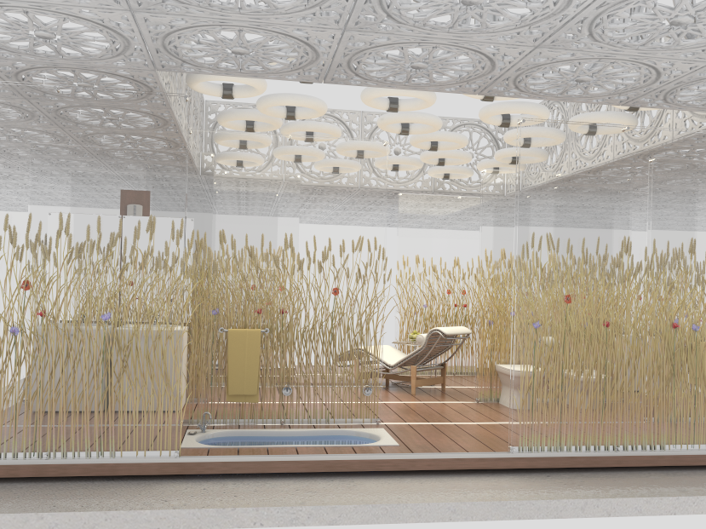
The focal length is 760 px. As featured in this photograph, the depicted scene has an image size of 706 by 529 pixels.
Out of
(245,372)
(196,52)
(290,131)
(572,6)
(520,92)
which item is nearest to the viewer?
(572,6)

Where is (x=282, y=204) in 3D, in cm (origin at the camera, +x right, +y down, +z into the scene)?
(-63, -54, 682)

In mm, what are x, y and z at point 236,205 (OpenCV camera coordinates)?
(-1032, -519, 6757)

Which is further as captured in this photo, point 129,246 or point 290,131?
point 290,131

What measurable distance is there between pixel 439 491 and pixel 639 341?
6.76 feet

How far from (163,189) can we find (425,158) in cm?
539

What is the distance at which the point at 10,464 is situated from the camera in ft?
17.3

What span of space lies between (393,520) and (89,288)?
104 inches

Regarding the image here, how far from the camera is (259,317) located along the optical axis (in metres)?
6.76

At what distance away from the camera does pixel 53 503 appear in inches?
191

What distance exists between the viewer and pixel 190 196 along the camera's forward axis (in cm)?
670

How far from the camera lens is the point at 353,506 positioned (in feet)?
16.1

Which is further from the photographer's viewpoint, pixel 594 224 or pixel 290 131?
pixel 290 131

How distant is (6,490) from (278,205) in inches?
123

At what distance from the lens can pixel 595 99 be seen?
5.93 m

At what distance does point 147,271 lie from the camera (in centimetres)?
542

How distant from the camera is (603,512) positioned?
5156mm

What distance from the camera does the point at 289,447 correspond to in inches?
230

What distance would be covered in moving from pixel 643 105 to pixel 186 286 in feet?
13.6

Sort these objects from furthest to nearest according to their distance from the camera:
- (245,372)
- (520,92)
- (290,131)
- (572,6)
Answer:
1. (290,131)
2. (245,372)
3. (520,92)
4. (572,6)

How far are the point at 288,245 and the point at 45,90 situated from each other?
2366 mm

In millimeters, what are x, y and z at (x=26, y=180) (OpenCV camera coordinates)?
(-2248, -580, 5325)

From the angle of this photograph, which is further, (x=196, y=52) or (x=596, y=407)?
(x=596, y=407)
